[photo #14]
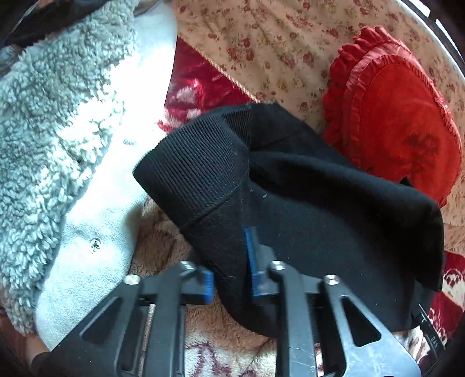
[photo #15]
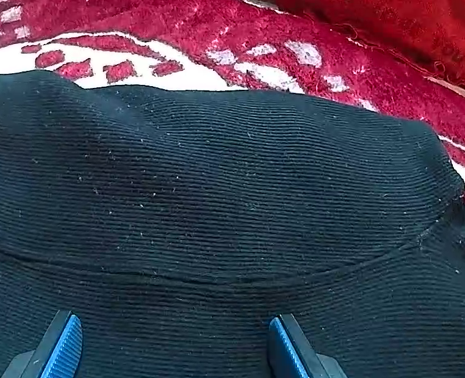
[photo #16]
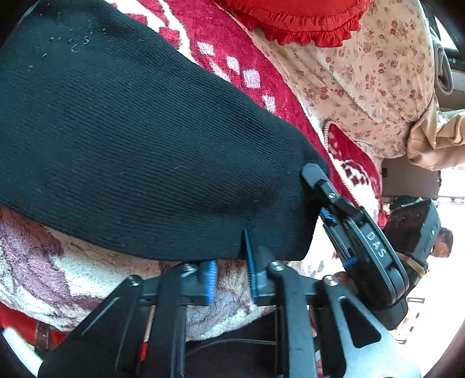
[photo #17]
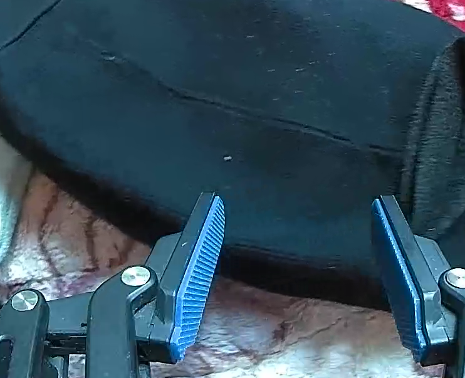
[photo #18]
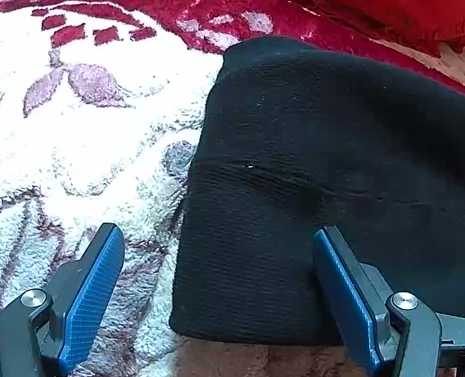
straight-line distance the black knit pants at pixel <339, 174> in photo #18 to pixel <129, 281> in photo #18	11 cm
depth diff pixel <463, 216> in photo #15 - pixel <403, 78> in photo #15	-11 cm
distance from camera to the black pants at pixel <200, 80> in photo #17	15 cm
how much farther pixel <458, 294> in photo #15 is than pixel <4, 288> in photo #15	2 cm
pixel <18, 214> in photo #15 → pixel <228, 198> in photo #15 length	8 cm
